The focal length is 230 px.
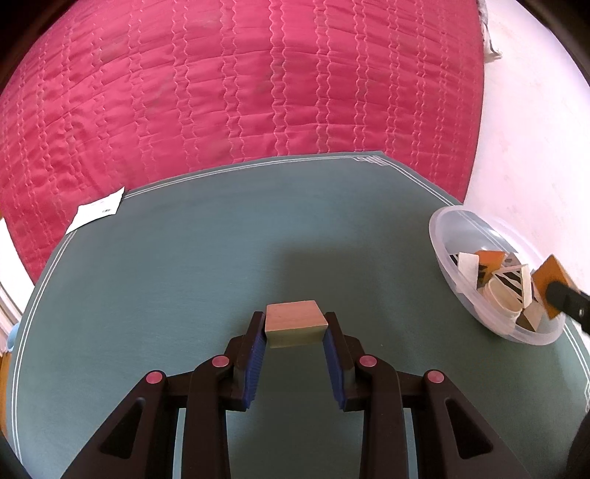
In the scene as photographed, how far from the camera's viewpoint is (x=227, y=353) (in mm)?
87

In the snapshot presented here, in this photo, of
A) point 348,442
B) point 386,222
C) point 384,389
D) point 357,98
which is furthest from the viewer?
point 357,98

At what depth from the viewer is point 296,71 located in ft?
1.18

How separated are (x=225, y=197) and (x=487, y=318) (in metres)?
0.36

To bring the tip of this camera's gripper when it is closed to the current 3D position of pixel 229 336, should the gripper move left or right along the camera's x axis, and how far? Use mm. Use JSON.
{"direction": "left", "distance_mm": 52}

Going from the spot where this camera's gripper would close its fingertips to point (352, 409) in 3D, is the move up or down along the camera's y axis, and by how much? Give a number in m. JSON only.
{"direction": "down", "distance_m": 0.019}

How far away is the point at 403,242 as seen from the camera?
251 millimetres

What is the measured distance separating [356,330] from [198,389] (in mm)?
133

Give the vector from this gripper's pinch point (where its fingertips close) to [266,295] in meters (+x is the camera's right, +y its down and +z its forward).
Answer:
(-0.027, -0.003, 0.065)

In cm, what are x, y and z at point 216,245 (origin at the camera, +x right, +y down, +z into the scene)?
(-9.1, -1.5, 24.7)

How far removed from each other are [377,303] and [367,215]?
14.8 centimetres

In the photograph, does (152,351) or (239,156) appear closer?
(152,351)

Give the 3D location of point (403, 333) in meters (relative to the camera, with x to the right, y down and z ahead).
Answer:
(0.087, 0.061, 0.163)

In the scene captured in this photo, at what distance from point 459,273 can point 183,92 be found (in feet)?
1.75

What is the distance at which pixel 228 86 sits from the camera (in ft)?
1.14

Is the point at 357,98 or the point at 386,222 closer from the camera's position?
the point at 386,222

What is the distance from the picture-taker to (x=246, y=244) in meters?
0.25

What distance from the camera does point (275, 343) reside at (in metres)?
0.11

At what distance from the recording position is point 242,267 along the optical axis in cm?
22.1

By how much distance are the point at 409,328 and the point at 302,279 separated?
0.11 metres

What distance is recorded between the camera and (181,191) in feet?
1.18

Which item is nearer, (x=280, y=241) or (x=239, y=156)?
(x=280, y=241)

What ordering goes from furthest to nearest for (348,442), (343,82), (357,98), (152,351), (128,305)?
1. (357,98)
2. (343,82)
3. (128,305)
4. (152,351)
5. (348,442)

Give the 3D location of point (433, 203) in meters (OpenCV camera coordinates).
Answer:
(0.236, -0.095, 0.333)

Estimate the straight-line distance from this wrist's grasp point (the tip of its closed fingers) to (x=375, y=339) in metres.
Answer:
0.07

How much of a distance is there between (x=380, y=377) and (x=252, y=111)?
49.8 cm

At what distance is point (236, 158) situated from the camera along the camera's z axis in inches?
17.74
